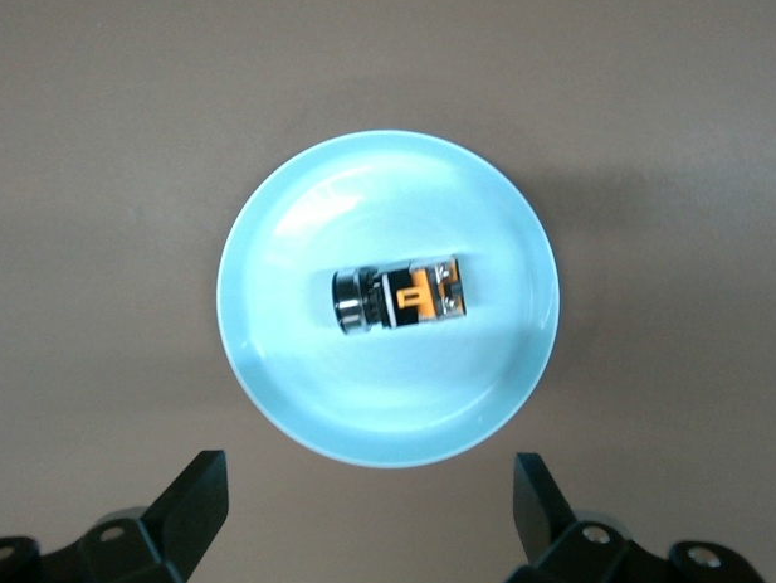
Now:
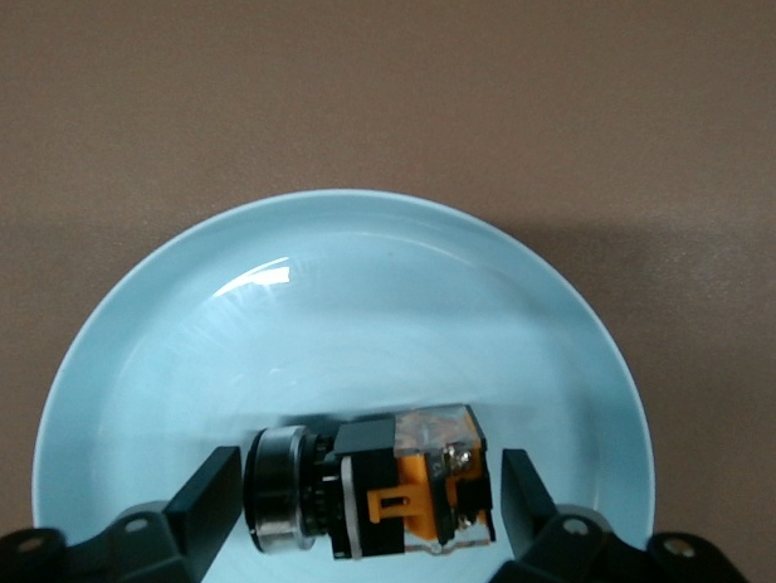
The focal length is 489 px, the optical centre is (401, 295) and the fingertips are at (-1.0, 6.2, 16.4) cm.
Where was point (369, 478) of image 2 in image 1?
[397, 284]
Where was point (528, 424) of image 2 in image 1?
[489, 264]
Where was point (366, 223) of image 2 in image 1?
[393, 151]
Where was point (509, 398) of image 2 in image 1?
[477, 249]
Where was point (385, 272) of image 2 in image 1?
[405, 179]
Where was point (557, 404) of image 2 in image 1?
[507, 254]
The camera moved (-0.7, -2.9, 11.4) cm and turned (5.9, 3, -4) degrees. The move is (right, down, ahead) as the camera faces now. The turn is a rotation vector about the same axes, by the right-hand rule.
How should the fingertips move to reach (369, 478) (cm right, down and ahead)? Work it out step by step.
Same point in image 1: (397, 284)
Lens distortion: small
Corrected for the turn = (397, 284) rotated by (-5.9, -3, 4) degrees = (370, 333)
Disparity in y = 333 − 478 = -145 px
Pixels from centre = 333 − 295 = 38 px
Depth = (focal length × move down − pixels from centre × move ahead) ÷ disparity = (489 × (-2.9) − 38 × 11.4) ÷ (-145) = (-1418.1 − 433.2) ÷ (-145) = -1851.3 ÷ (-145) = 12.8 cm
Right of the camera = (x − centre x) × depth ÷ focal length = (369 − 401) × 12.8 ÷ 489 = -0.8 cm
Down from the camera = (y − centre y) × depth ÷ focal length = (478 − 295) × 12.8 ÷ 489 = 4.8 cm
From the fingertips = (right, down, depth) − fingertips = (-0.8, 4.8, 12.8) − (-1.0, 6.2, 16.4) = (0.2, -1.4, -3.6) cm
Between the fingers? maybe
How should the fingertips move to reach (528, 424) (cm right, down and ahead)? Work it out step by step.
Same point in image 1: (489, 264)
Lens distortion: small
Corrected for the turn = (489, 264) rotated by (-5.9, -3, 4) degrees = (463, 320)
Disparity in y = 320 − 424 = -104 px
Pixels from centre = 320 − 295 = 25 px
Depth = (focal length × move down − pixels from centre × move ahead) ÷ disparity = (489 × (-2.9) − 25 × 11.4) ÷ (-104) = (-1418.1 − 285) ÷ (-104) = -1703.1 ÷ (-104) = 16.4 cm
Right of the camera = (x − centre x) × depth ÷ focal length = (528 − 401) × 16.4 ÷ 489 = 4.3 cm
Down from the camera = (y − centre y) × depth ÷ focal length = (424 − 295) × 16.4 ÷ 489 = 4.3 cm
From the fingertips = (right, down, depth) − fingertips = (4.3, 4.3, 16.4) − (-1.0, 6.2, 16.4) = (5.3, -1.9, 0.0) cm
Between the fingers? no
